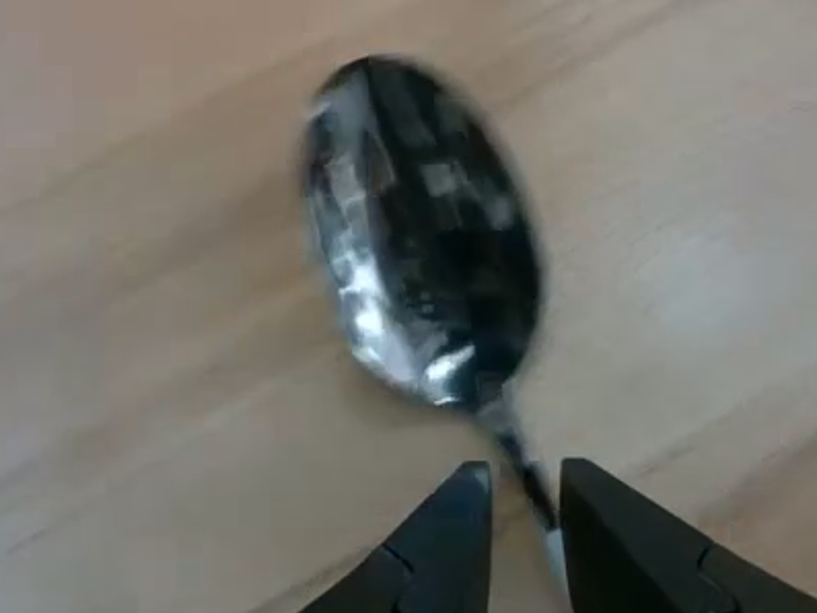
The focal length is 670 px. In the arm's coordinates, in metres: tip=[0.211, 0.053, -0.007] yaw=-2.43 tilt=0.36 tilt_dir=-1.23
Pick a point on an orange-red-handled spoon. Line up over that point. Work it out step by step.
Orange-red-handled spoon: pixel (427, 258)
Going straight down, the gripper lands at: (519, 481)
Offset right in the image ≈ -0.017 m
Offset up in the image ≈ 0.038 m
Image right, in the arm's axes = (cos(yaw), sin(yaw)) = (cos(-2.43), sin(-2.43)) = (-0.757, -0.653)
Image up, in the arm's axes = (-sin(yaw), cos(yaw)) = (0.653, -0.757)
Move = offset right × image right + offset up × image up = -0.017 × (-0.757, -0.653) + 0.038 × (0.653, -0.757) = (0.038, -0.018) m
Goal = tip + move = (0.211, 0.053) + (0.038, -0.018) = (0.249, 0.035) m
Length of the move = √(0.038² + (-0.018)²) = 0.042 m
Lined up to begin with (within 0.02 m)? 0.042 ≥ 0.02, so no
